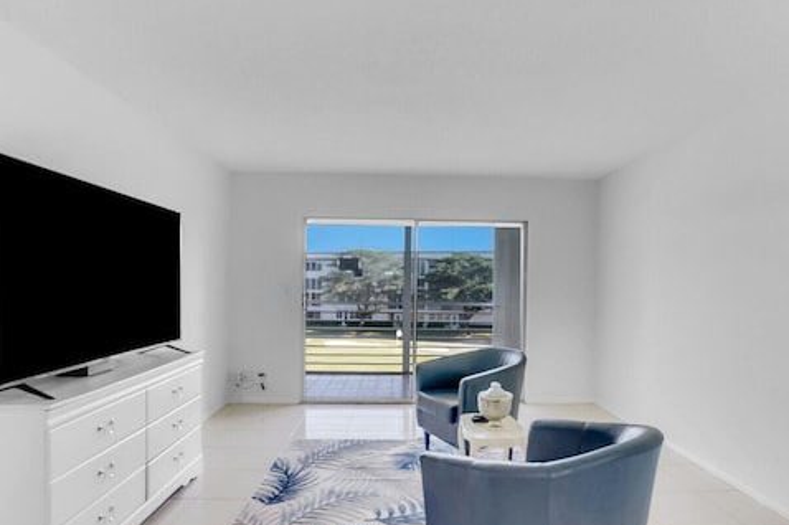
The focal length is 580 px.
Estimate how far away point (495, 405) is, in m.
3.44
